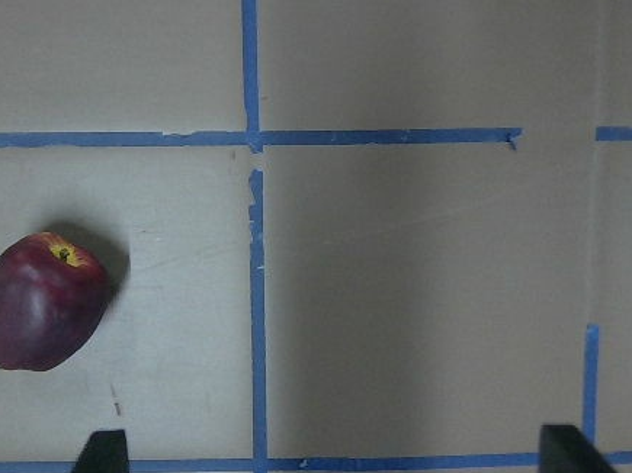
What's the fingertip-to-target distance if the target is the dark red apple @ [45, 292]? In inches, please. No need to be exact. Reply in plain English.
=> Looks like 12 inches.
